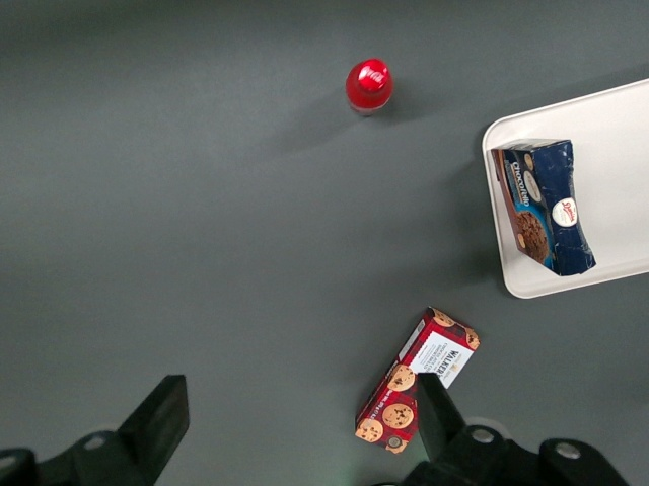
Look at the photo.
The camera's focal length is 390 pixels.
- Work out how far point x=30, y=197 is from the camera's viewpoint. [centimeters]
= 54.3
- Say which is more distant from the camera: point x=507, y=471 or the tray @ x=613, y=122.
= tray @ x=613, y=122
- i need the depth for point x=541, y=170
[centimeters]
= 38.2
- Quick sanity check: point x=528, y=136 more than 30 cm out from the camera?
= yes
- How distant is the tray @ x=613, y=122 from point x=528, y=136? [centimeters]
= 10.5
- In the actual world, point x=507, y=471 is how far from point x=541, y=170? [centimeters]
= 35.5
- What's the camera depth reading for point x=537, y=306? [centimeters]
= 55.9
- How far would I have to move to get from point x=187, y=259 to point x=30, y=197 in a straight line? [centimeters]
= 23.0
